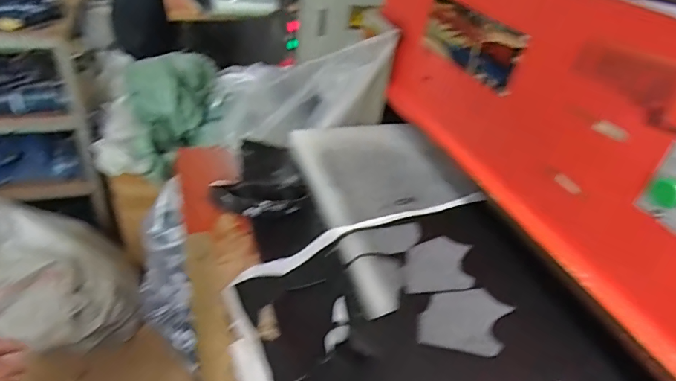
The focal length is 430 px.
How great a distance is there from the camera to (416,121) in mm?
986

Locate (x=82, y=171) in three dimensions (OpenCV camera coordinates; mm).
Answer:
(-1029, -76, 1730)

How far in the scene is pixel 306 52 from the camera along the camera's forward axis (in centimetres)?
146.6

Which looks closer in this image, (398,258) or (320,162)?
(398,258)

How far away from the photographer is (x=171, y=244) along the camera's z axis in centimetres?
99.6

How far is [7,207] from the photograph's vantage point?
1489 millimetres

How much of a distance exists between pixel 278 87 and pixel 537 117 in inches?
26.61

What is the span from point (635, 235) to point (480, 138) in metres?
0.295

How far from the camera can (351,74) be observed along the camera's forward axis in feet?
3.286

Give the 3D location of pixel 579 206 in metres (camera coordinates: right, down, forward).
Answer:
(0.381, 0.025, 0.677)

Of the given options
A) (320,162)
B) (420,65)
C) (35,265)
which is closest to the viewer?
(320,162)

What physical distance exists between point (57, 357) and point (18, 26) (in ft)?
3.288

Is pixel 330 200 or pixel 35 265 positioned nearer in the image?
pixel 330 200

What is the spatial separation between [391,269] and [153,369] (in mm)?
1228

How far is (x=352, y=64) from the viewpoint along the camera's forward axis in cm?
100.7

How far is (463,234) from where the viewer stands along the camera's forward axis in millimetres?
736

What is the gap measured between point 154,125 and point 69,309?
645mm

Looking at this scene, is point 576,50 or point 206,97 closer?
point 576,50

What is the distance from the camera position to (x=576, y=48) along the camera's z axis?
0.621 metres

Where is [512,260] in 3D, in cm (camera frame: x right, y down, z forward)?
(28.6, 11.4, 70.5)

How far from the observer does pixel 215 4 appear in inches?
66.44

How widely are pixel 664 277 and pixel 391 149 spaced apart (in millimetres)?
506

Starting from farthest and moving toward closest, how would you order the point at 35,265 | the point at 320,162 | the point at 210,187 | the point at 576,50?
1. the point at 35,265
2. the point at 320,162
3. the point at 210,187
4. the point at 576,50
